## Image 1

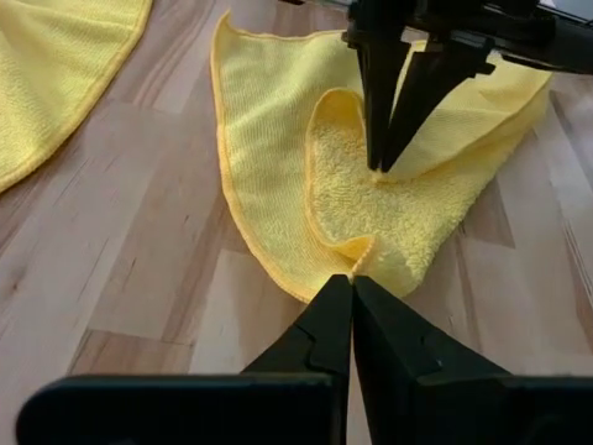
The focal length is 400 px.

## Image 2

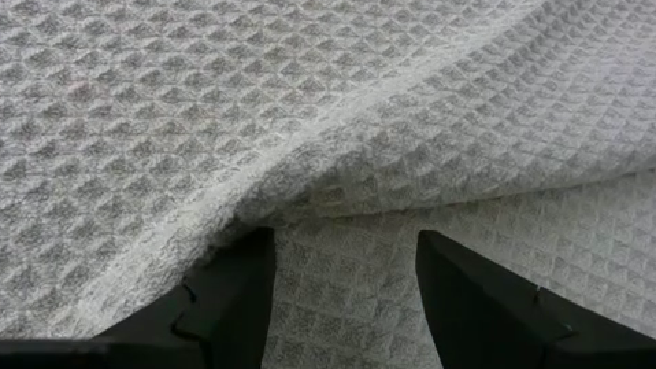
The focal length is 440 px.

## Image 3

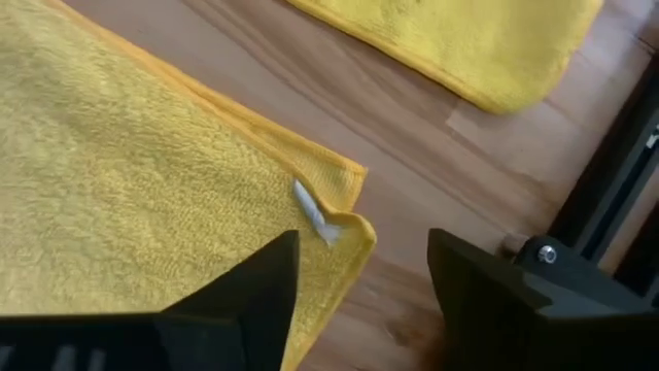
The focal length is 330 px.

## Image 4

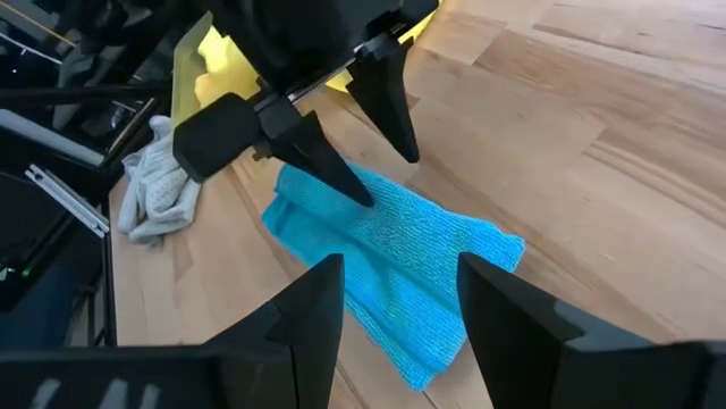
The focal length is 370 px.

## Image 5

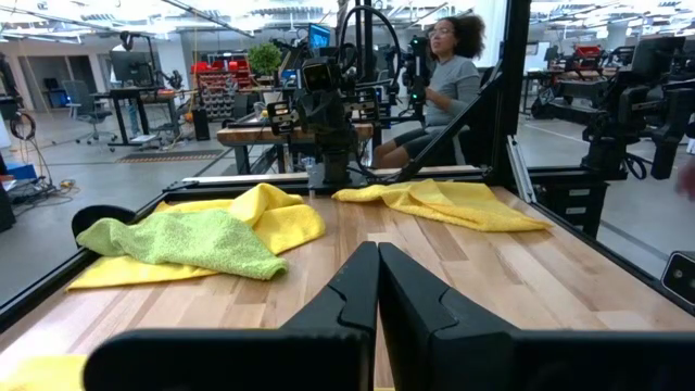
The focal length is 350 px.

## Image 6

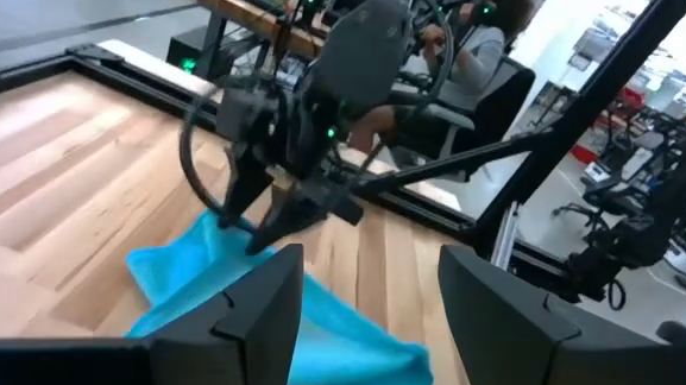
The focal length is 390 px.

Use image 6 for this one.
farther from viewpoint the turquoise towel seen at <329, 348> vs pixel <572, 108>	pixel <572, 108>
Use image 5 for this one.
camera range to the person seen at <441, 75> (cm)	210
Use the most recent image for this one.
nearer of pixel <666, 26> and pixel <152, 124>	pixel <666, 26>
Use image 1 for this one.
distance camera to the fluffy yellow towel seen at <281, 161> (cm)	24
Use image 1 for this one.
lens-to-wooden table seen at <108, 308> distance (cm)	17
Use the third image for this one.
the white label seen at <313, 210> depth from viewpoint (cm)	17
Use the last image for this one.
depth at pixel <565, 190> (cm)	412
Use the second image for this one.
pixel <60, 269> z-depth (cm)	9
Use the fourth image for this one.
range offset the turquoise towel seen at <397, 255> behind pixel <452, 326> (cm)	3
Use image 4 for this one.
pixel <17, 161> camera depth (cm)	56
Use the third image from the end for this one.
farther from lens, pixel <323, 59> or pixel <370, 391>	pixel <370, 391>
